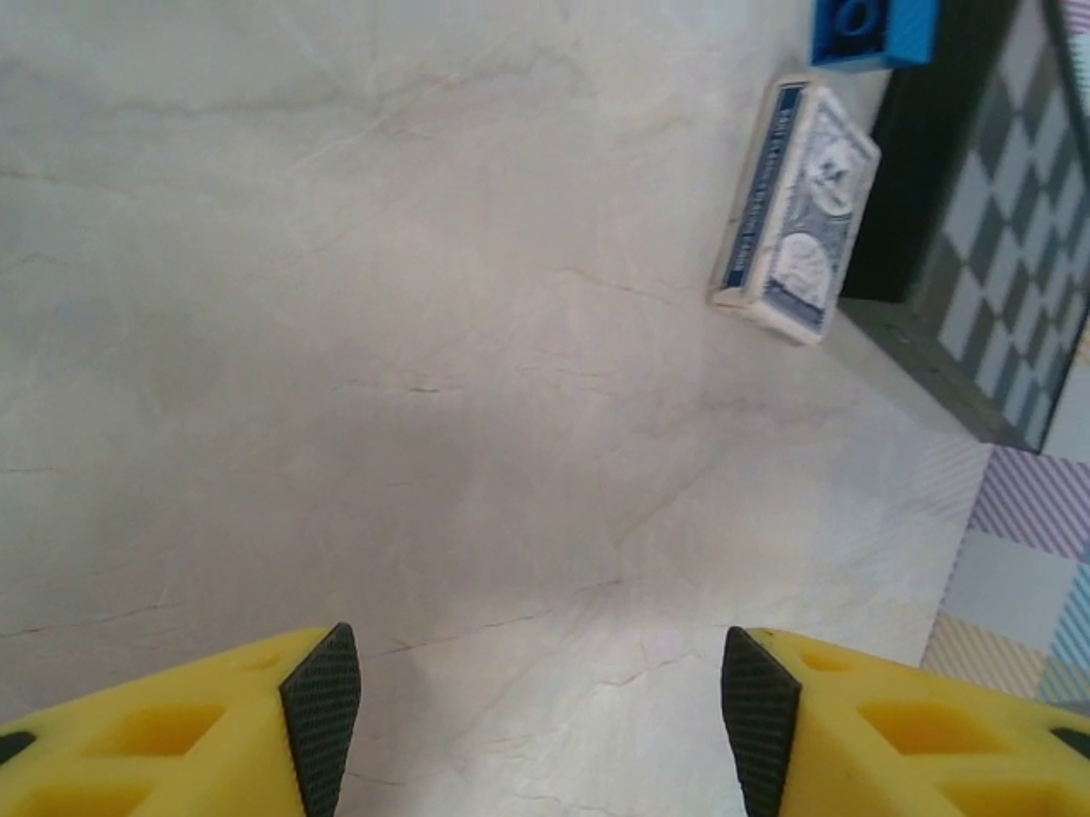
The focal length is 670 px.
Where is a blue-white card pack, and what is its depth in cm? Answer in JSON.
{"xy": [808, 177], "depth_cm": 25.6}
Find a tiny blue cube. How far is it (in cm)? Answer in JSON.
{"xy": [860, 34], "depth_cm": 25.7}
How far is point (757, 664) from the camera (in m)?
0.080
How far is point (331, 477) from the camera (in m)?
0.174
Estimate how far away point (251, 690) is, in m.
0.070
